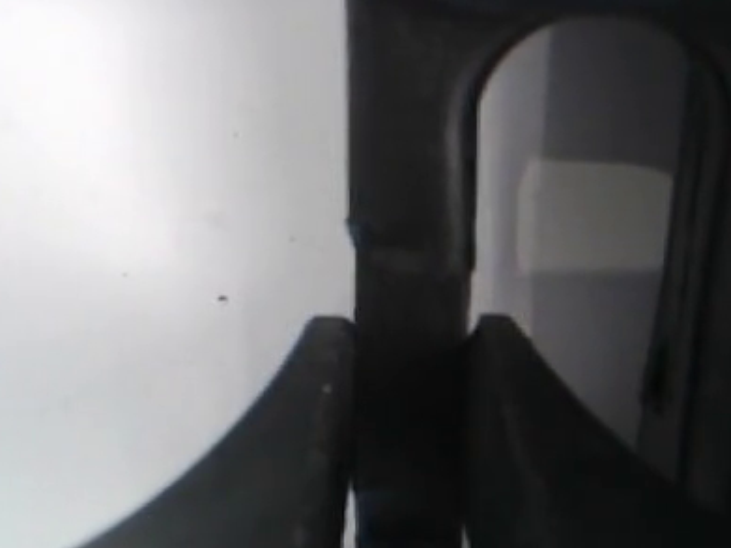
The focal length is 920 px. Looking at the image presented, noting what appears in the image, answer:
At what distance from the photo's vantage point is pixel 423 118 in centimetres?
9.6

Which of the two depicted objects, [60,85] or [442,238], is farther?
[60,85]

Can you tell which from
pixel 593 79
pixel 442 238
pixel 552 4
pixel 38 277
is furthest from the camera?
pixel 38 277

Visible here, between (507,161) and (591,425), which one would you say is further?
(507,161)

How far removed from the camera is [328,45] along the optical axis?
0.13m

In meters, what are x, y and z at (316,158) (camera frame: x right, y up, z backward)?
(-0.007, 0.017, -0.134)

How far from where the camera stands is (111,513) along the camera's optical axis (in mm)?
170

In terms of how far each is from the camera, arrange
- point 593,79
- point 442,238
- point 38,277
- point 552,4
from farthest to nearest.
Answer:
point 38,277
point 593,79
point 442,238
point 552,4

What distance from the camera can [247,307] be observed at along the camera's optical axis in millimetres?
148

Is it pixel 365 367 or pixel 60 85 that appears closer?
pixel 365 367

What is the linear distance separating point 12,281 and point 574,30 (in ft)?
0.32

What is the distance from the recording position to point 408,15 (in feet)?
0.30

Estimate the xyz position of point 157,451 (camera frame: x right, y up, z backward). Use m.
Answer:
(-0.035, -0.030, -0.163)

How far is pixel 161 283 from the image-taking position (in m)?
0.15

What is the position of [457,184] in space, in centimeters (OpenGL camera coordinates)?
(1.0, 1.0, -10.0)

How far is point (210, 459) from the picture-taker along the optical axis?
8.4 centimetres

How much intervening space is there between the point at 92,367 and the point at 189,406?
0.02 meters

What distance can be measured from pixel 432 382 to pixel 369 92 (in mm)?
35

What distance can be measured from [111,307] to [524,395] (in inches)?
3.15

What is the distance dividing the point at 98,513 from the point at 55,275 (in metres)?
0.05

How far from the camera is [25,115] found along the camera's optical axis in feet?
0.46

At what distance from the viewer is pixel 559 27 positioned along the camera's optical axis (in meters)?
0.12
